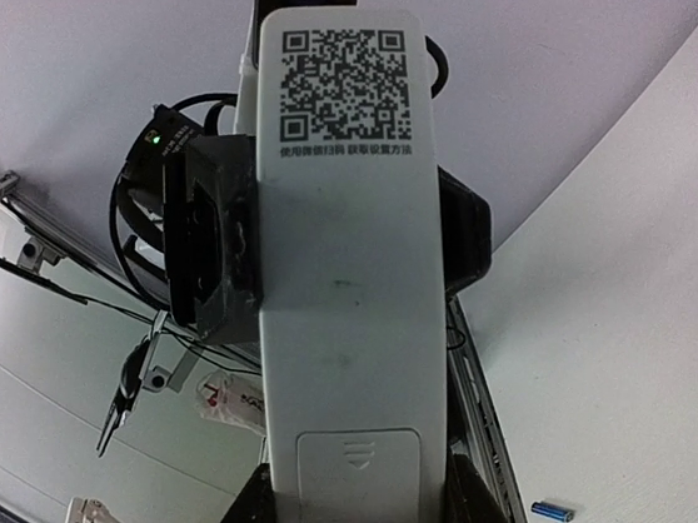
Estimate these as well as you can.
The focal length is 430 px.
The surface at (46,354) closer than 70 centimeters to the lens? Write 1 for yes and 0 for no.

0

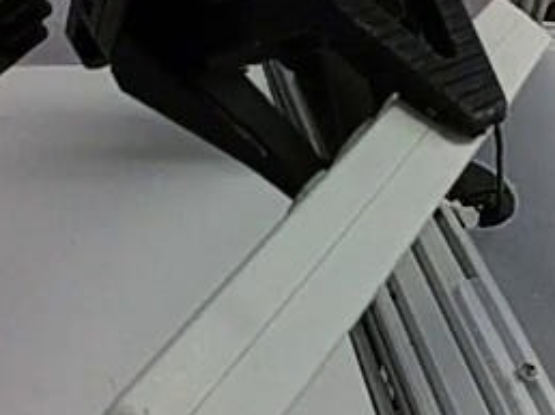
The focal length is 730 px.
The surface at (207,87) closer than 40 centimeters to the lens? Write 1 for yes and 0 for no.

1

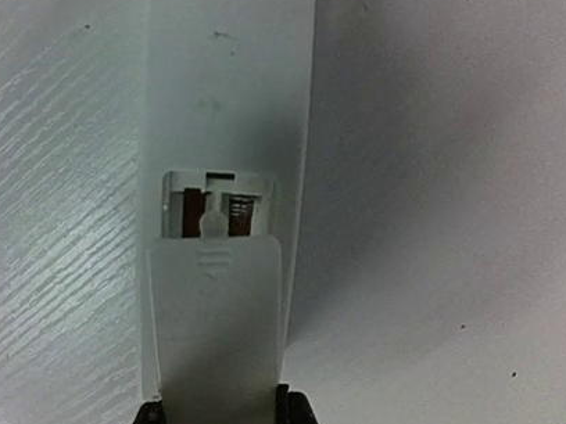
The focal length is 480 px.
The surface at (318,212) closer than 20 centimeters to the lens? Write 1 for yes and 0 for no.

1

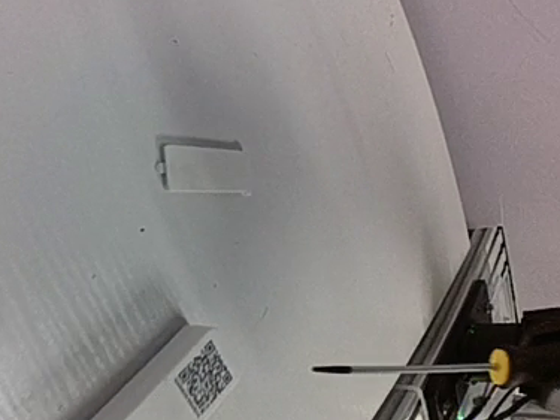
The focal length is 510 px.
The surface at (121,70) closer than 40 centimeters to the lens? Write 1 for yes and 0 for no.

1

